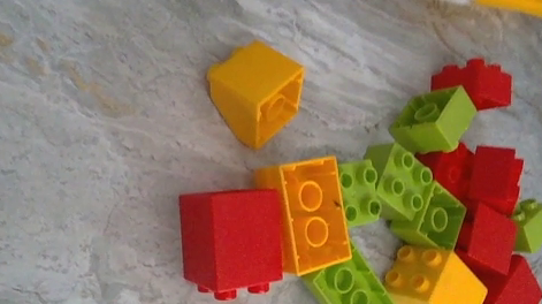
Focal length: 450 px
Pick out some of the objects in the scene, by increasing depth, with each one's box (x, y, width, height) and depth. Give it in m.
- red toy brick: [180, 189, 102, 112]; 0.178 m
- orange toy brick: [207, 40, 97, 109]; 0.192 m
- orange toy brick: [255, 157, 97, 118]; 0.203 m
- green toy brick: [338, 160, 44, 67]; 0.223 m
- green toy brick: [365, 143, 69, 77]; 0.234 m
- green toy brick: [390, 86, 86, 67]; 0.237 m
- red toy brick: [456, 203, 62, 72]; 0.250 m
- red toy brick: [467, 146, 57, 69]; 0.252 m
- green toy brick: [390, 182, 76, 68]; 0.253 m
- red toy brick: [415, 143, 58, 57]; 0.255 m
- red toy brick: [432, 59, 80, 52]; 0.257 m

